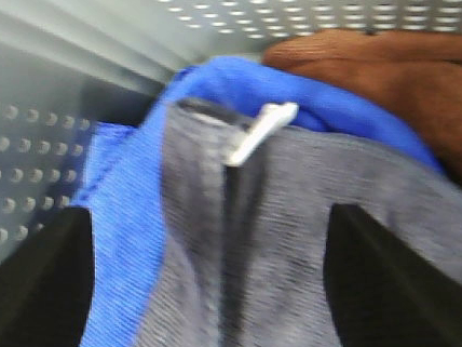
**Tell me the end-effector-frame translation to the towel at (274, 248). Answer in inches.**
right by 0.8in; down by 1.1in; forward by 1.5in

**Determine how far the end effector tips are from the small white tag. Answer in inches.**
1.6in

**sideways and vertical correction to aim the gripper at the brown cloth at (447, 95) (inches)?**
right by 3.2in; up by 0.4in

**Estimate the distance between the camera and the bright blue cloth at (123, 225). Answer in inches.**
6.9in

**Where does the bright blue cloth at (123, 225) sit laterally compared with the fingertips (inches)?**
left by 1.1in

